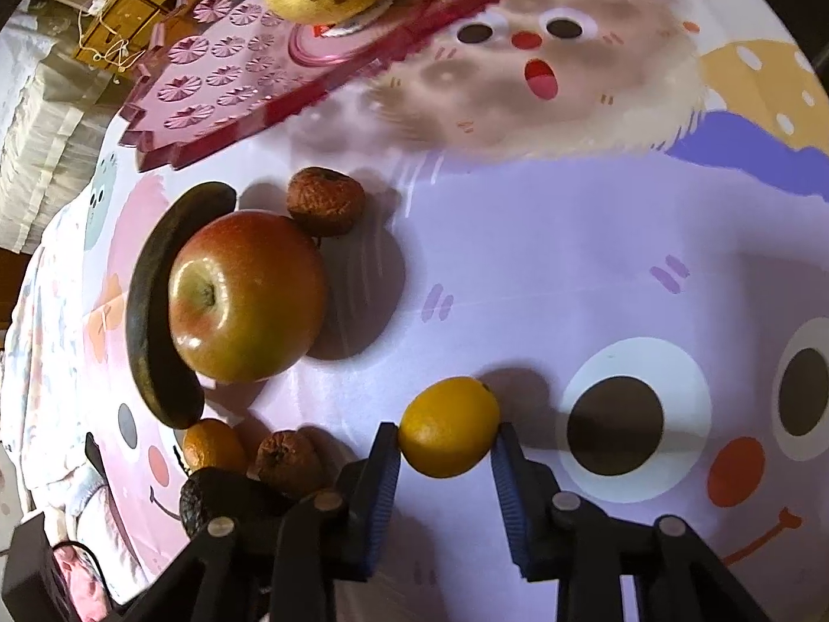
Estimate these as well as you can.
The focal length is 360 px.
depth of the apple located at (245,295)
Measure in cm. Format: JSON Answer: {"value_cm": 10.5}
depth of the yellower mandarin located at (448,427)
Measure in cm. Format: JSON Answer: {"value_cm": 10.9}
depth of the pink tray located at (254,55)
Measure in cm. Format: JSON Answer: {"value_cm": 15.4}
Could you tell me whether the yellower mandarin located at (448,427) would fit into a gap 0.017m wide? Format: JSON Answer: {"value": false}
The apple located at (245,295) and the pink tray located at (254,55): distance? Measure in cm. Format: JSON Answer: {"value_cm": 18.4}
